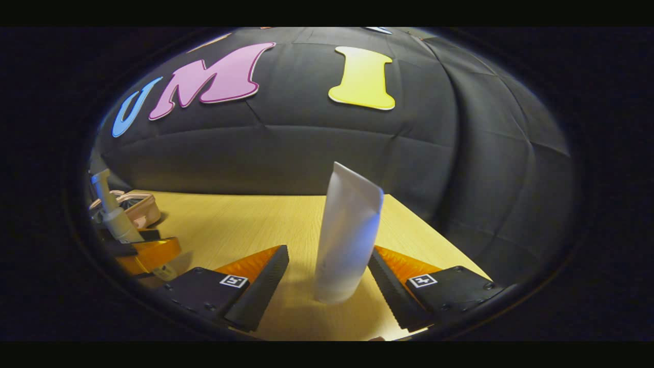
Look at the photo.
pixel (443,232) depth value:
0.486 m.
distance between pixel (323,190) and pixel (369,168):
0.151 m.
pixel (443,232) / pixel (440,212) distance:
0.103 m.
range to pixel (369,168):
0.434 m.
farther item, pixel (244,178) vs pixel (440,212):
Pixel (440,212).
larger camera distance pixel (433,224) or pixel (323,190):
Pixel (433,224).
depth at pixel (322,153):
0.392 m.
